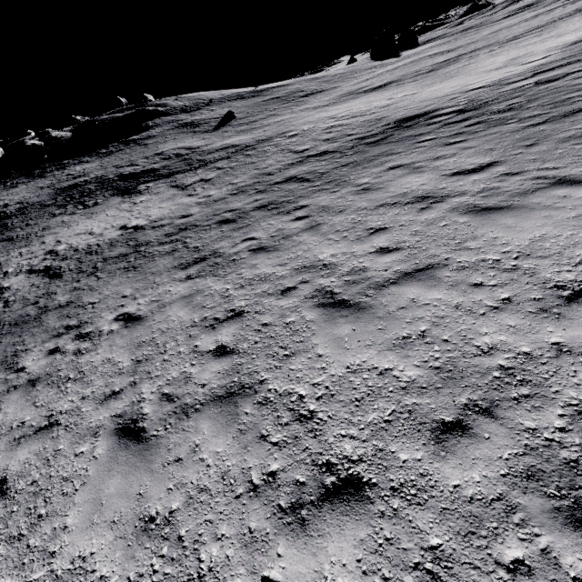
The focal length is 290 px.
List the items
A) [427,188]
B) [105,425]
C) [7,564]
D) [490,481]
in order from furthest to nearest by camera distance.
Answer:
[427,188] > [105,425] > [7,564] > [490,481]

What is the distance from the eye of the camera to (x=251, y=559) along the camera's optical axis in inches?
114

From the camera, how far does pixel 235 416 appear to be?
4.32 metres

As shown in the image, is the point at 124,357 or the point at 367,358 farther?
the point at 124,357

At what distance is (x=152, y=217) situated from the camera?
16.5 m

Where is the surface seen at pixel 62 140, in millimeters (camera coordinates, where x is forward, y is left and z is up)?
(48938, 38462, 25310)

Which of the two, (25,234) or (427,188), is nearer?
(427,188)

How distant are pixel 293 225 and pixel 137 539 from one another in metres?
8.22

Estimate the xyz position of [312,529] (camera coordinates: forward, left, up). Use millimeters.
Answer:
(2930, -215, -2403)

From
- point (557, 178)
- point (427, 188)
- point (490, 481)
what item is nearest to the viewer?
point (490, 481)

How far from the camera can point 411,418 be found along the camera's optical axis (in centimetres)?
346

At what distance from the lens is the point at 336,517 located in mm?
2939

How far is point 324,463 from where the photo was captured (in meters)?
3.39

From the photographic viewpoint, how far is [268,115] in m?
37.5

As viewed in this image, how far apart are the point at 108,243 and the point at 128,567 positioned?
49.7ft

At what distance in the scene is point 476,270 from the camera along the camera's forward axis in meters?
5.06

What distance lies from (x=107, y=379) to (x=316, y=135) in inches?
777

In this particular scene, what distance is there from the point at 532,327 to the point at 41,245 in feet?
79.8

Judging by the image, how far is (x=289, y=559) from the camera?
9.20 feet

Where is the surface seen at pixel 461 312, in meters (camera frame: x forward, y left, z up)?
(4.46, -2.61, -0.33)

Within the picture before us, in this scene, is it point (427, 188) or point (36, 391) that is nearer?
point (36, 391)

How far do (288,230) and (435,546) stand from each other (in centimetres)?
810

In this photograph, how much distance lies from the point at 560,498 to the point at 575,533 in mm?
240
